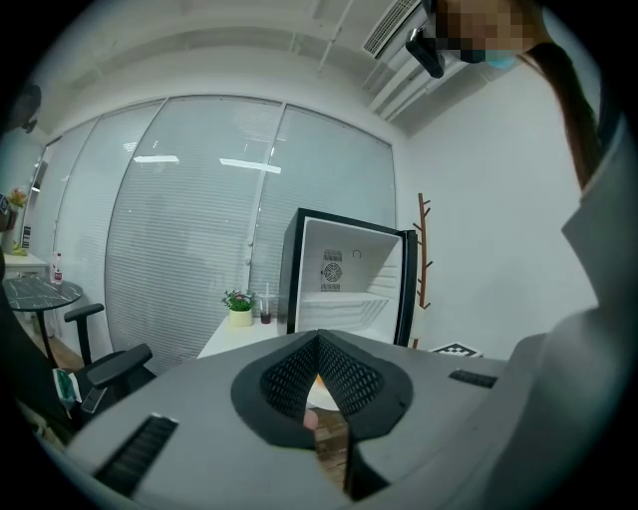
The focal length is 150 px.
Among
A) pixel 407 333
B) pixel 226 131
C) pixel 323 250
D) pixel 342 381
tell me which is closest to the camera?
pixel 342 381

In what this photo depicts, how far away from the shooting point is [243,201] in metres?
0.812

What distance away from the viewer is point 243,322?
0.653 m

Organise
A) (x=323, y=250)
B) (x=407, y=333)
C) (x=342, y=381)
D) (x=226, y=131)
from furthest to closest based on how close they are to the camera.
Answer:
(x=226, y=131), (x=323, y=250), (x=407, y=333), (x=342, y=381)

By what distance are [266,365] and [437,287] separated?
1311mm

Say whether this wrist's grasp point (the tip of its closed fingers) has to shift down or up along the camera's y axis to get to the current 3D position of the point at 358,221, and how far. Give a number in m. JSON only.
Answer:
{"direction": "up", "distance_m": 0.158}

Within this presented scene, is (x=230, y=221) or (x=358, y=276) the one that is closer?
(x=358, y=276)

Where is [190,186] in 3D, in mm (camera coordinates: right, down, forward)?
(-773, -412, 705)

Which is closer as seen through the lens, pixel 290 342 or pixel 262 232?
pixel 290 342

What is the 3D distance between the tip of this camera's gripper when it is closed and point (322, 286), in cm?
52.6

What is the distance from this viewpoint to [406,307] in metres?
0.480

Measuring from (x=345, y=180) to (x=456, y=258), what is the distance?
0.997 metres

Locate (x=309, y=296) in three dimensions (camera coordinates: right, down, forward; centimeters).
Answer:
(-3.0, 14.3, 50.0)

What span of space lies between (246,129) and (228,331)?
49.54 inches

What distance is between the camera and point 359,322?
0.670 m

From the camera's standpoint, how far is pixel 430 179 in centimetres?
110.4

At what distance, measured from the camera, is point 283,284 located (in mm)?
508

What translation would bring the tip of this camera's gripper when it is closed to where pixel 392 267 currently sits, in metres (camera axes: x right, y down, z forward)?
(0.276, -0.003, 0.434)

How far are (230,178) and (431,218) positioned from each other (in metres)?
1.532

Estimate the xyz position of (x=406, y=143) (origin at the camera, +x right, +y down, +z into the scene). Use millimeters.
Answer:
(996, -1259, 1336)

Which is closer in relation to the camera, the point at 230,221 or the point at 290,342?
the point at 290,342

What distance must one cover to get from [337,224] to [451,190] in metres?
1.191

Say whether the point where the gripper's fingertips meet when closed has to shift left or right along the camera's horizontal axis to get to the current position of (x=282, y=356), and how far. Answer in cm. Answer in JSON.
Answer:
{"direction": "left", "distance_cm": 2.7}

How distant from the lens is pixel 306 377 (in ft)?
0.274

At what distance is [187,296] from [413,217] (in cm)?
180.3

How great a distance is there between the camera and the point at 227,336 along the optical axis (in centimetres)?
53.3

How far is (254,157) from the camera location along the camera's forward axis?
2.752ft
